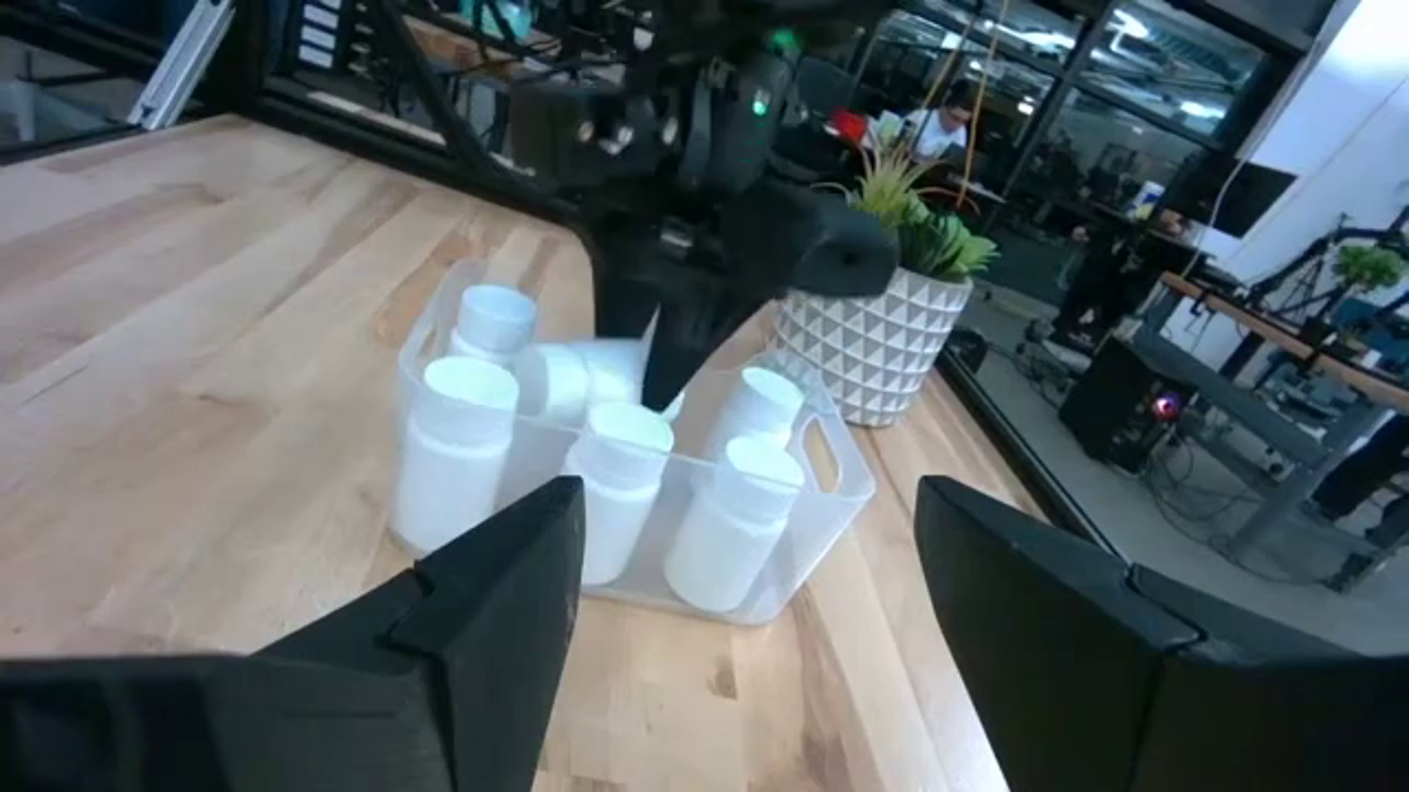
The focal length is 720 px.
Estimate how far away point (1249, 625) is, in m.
0.065
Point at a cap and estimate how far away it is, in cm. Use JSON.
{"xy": [496, 320], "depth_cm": 32.8}
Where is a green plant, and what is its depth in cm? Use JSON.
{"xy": [1368, 267], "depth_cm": 261.2}
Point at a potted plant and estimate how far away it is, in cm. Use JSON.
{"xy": [868, 339], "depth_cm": 52.0}
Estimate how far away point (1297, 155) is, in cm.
400.7
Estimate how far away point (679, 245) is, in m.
0.289
